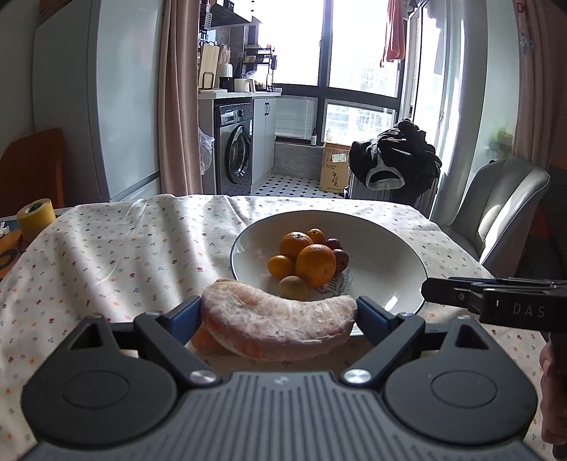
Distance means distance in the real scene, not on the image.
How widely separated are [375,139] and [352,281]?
1.141 meters

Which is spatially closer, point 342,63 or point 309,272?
point 309,272

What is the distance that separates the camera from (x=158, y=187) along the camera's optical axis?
3.607 feet

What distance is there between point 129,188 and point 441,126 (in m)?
1.613

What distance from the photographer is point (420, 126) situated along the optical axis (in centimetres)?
168.6

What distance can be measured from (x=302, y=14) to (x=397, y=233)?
282.7cm

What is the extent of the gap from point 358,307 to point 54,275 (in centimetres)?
35.2

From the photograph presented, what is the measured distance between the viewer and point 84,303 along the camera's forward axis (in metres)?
0.214

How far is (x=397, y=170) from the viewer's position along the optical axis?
1064mm

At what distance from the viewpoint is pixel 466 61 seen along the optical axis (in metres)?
0.765

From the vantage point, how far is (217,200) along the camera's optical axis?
1.510ft

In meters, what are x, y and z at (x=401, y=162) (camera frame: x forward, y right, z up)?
(1.035, 0.534, 0.323)

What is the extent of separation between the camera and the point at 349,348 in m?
0.209

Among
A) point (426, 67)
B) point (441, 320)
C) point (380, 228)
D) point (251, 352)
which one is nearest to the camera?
point (251, 352)

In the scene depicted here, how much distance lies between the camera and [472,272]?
0.307m

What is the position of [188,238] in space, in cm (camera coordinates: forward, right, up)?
(32.7, -11.7, -0.2)

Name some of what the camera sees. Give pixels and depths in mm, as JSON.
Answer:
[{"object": "white plate", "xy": [383, 245], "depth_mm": 311}, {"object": "large orange", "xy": [315, 264], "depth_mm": 252}, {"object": "peeled pomelo segment", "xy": [278, 328], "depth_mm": 115}, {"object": "tablecloth", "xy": [117, 255], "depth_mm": 300}, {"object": "dull brownish-yellow round fruit", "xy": [293, 286], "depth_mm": 243}]

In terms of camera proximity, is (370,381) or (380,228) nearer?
(370,381)
